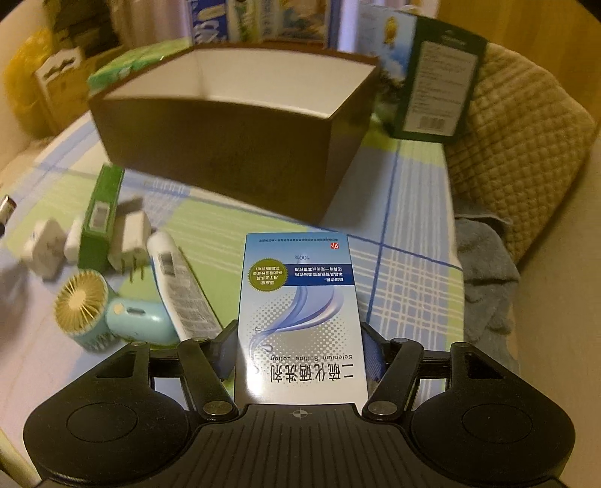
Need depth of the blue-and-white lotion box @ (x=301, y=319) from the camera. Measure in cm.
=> I'd estimate 12.8 cm.
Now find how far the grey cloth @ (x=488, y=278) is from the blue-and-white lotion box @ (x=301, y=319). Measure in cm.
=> Looks like 54.4 cm.
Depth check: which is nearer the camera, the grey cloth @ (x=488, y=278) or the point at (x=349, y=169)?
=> The point at (x=349, y=169), by the look of it.
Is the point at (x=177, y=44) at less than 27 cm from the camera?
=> No
